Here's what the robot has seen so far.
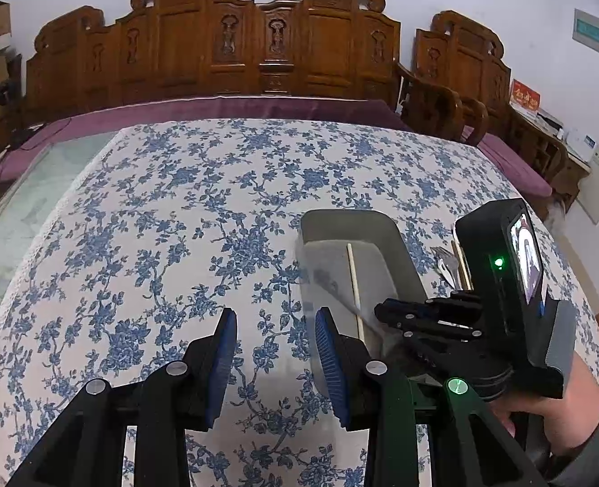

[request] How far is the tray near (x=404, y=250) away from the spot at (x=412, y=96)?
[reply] 101.0 cm
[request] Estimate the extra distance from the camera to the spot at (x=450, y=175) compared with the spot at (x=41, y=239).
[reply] 24.9 cm
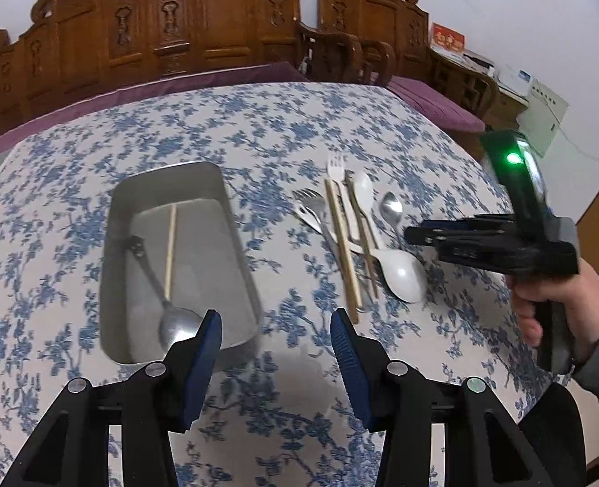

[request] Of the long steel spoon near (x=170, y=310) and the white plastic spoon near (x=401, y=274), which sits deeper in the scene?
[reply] the white plastic spoon
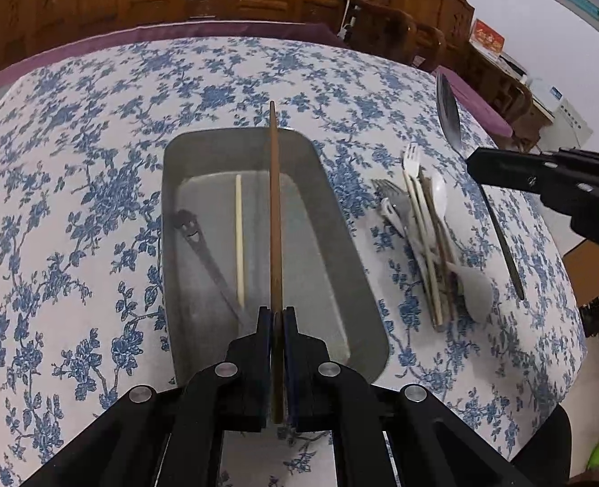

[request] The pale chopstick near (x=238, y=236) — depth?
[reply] 22.2 cm
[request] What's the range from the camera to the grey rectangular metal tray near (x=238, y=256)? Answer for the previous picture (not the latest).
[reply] 27.3 cm
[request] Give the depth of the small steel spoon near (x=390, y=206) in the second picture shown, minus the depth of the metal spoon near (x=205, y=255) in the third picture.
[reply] 12.3 cm
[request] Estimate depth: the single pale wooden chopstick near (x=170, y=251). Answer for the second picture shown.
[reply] 26.2 cm
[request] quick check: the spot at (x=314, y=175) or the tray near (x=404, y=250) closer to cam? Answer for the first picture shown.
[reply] the tray near (x=404, y=250)
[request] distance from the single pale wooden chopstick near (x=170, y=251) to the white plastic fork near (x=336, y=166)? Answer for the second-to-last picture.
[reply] 25.9 cm
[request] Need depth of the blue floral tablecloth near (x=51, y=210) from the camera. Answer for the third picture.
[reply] 18.9 cm
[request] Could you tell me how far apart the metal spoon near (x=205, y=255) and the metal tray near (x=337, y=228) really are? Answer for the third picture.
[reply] 10.3 cm
